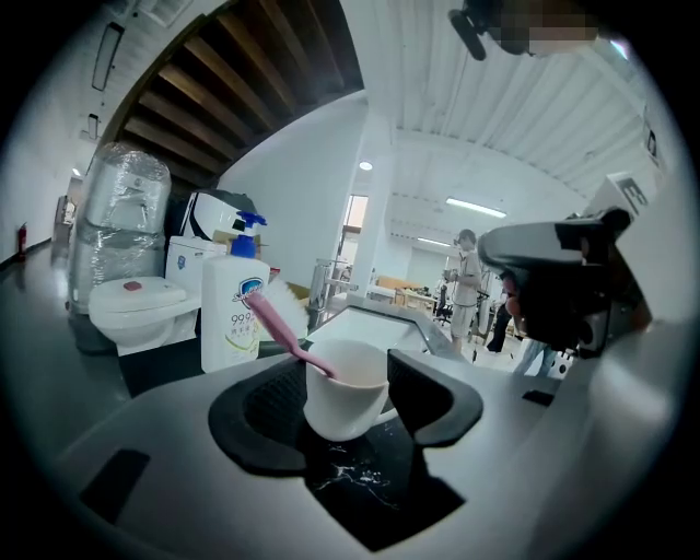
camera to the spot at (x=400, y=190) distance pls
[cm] 319.7 cm
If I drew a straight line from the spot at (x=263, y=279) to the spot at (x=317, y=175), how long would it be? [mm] 1396 mm
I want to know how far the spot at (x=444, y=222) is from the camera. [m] 4.037 m
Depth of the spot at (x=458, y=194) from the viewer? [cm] 264.7 cm
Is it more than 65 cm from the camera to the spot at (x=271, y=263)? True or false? true
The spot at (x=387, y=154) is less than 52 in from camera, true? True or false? false
